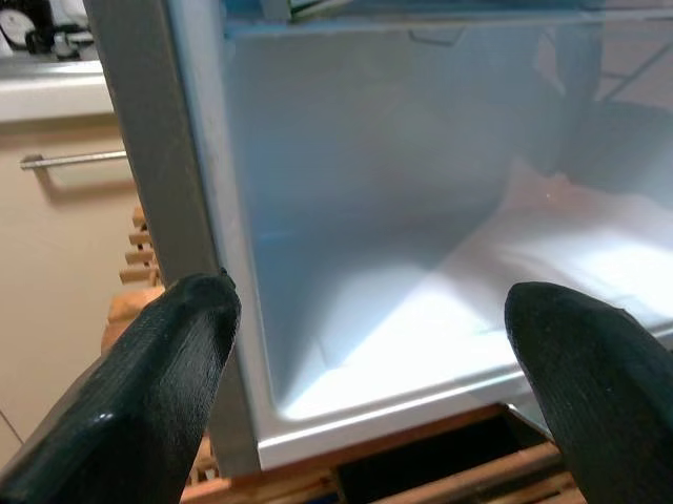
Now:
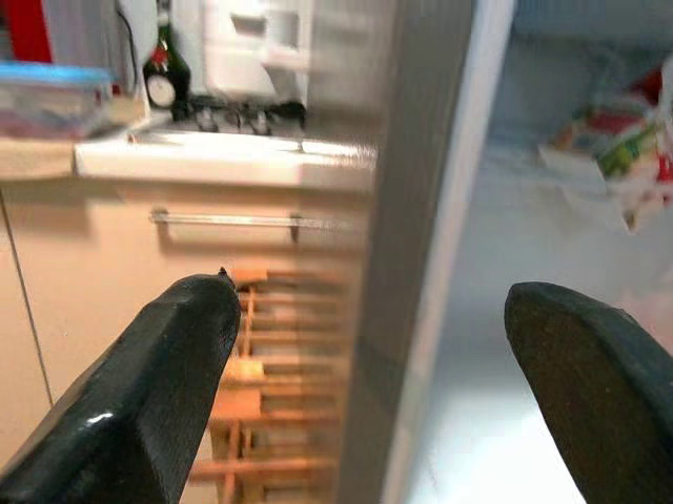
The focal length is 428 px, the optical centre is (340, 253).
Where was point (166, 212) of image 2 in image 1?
[41, 158]
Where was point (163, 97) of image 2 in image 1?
[17, 31]
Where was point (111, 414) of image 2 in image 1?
on the gripper
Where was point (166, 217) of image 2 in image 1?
[42, 163]
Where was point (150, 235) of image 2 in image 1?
[29, 186]
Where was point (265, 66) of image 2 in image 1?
out of view
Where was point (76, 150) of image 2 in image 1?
out of view
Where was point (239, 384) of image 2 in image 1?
hidden
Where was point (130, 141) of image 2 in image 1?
out of view
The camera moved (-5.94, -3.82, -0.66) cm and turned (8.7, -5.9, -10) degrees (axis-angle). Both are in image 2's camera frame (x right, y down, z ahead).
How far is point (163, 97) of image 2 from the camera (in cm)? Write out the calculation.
In image 1: (17, 31)
Lens distortion: small
Without the rotation = (17, 31) rotated by (-8.7, 5.9, 10) degrees = (132, 77)
Disparity in x = 132 - 163 = -31 px
Pixels from centre = 132 - 340 = -208 px
Depth = (focal length × move right - pixels from centre × move ahead) / disparity = (428 × (-5.94) - (-208) × (-0.66)) / (-31) = (-2542.32 - 137.28) / (-31) = -2679.6 / (-31) = 86.4 cm
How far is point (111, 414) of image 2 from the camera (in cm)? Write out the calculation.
In image 1: it moves with the camera, so can't triangulate
Depth ≈ 5.5 cm
